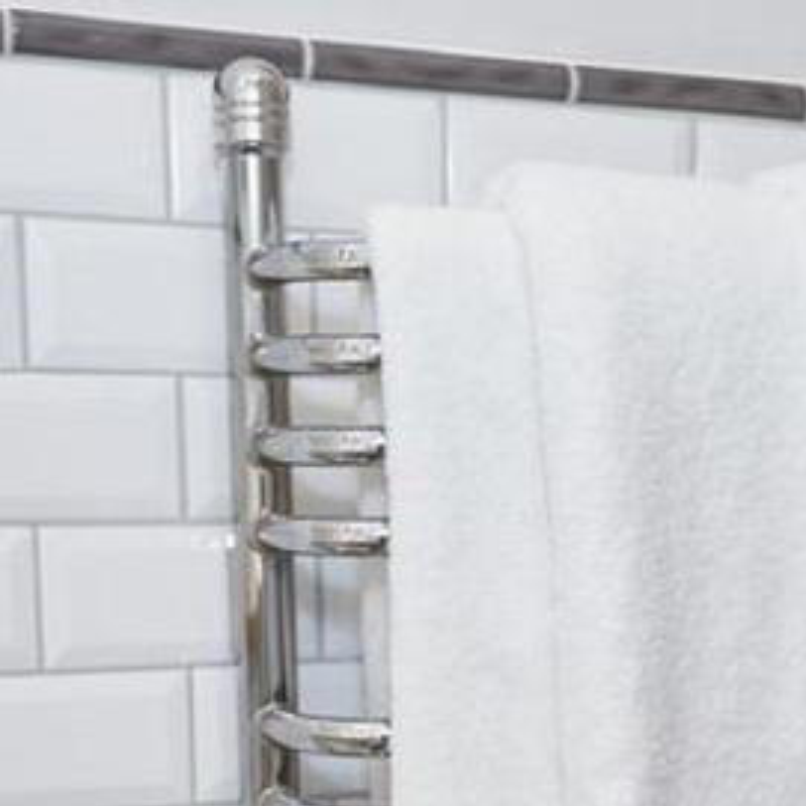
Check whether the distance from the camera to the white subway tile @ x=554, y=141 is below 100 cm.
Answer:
no
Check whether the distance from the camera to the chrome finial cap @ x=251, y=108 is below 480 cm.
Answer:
yes
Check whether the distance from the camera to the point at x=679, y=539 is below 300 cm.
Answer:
yes
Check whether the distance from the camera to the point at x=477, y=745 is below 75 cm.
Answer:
no
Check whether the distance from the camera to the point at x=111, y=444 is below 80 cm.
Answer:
no
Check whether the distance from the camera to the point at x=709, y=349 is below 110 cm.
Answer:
no
